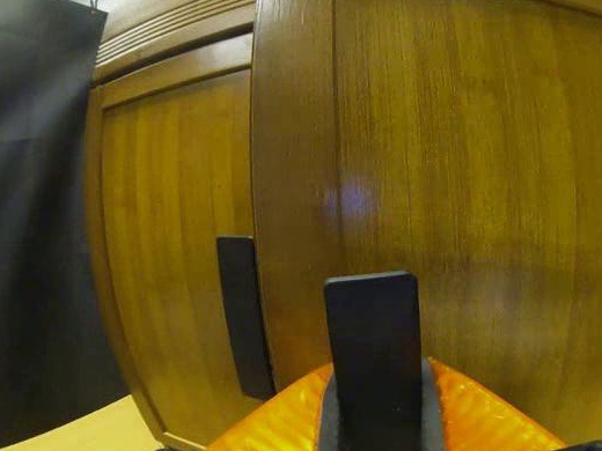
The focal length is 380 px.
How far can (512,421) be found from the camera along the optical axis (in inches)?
3.00

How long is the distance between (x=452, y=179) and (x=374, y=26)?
8.3 centimetres

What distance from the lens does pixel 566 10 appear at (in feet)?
0.387

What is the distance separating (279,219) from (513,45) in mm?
135

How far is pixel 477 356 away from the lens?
14.8 centimetres

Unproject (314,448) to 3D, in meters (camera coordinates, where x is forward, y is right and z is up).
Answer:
(0.081, 0.000, -0.066)

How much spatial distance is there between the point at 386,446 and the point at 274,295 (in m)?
0.079

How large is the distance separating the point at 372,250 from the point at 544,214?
7.9 centimetres

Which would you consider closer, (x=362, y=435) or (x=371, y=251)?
(x=362, y=435)

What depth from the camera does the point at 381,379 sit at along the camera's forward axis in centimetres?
10.9

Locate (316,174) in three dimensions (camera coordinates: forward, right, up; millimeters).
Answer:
(140, 6, 22)

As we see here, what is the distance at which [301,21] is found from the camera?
133 mm

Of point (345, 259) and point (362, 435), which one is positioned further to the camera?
point (345, 259)

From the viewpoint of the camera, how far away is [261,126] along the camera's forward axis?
14.0 cm

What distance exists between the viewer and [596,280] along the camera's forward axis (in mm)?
134

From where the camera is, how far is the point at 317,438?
0.085m

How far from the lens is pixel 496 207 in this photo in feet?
0.453

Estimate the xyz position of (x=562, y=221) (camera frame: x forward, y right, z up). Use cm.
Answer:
(13.4, 11.5, 0.1)

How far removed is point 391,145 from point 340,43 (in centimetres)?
5.4

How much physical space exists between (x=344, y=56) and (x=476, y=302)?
133mm
